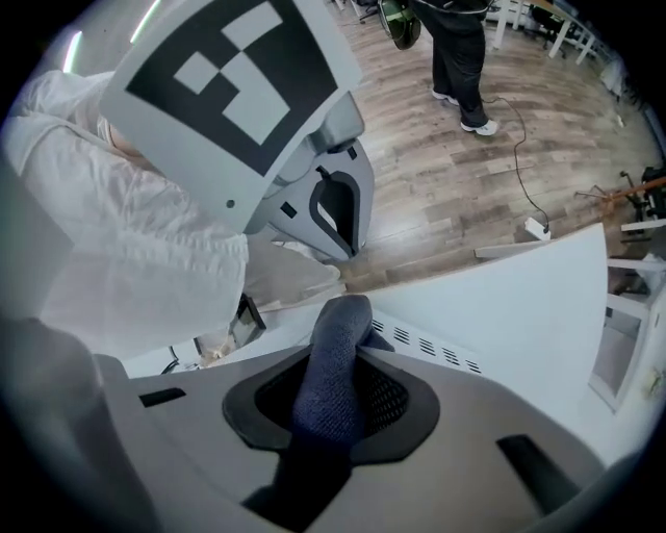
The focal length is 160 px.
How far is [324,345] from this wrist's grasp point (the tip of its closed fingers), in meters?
0.017

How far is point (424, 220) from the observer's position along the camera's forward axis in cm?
88.2

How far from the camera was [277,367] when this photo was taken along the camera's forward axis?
0.230ft

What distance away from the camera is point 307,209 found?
10.7 cm

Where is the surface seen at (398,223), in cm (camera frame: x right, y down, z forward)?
(41.1, -30.5, 95.2)

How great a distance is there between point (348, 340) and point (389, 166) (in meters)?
1.170

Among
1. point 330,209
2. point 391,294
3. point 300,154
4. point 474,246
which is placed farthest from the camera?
point 474,246

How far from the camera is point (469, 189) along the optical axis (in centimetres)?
73.2

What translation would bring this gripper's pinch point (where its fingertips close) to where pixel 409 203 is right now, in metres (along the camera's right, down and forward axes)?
(0.486, -0.481, 0.797)

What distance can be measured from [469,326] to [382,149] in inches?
46.47

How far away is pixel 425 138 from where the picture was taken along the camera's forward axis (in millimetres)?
787

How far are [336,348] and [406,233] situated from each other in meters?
1.009

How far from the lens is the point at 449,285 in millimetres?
230

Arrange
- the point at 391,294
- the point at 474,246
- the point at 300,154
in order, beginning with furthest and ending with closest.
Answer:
the point at 474,246, the point at 391,294, the point at 300,154

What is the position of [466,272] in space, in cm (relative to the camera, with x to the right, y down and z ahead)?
(22.0, 0.3, 21.6)

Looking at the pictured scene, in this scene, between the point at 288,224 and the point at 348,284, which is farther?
the point at 348,284

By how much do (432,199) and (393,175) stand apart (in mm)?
296

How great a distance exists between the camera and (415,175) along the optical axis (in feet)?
2.816

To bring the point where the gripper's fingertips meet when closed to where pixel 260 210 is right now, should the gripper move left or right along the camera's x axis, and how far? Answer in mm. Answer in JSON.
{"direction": "left", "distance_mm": 38}

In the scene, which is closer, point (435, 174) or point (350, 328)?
point (350, 328)

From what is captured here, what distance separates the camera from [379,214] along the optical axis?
99.4 cm

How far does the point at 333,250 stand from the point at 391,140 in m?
1.225

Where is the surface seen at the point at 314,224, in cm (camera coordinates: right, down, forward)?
(-1.5, -3.5, 11.7)

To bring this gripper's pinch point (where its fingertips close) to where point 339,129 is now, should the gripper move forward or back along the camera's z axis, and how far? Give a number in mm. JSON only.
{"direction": "back", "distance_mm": 49}

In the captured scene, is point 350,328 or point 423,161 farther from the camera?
point 423,161

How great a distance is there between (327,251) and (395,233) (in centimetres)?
94.6

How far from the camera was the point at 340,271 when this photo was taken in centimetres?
116.5
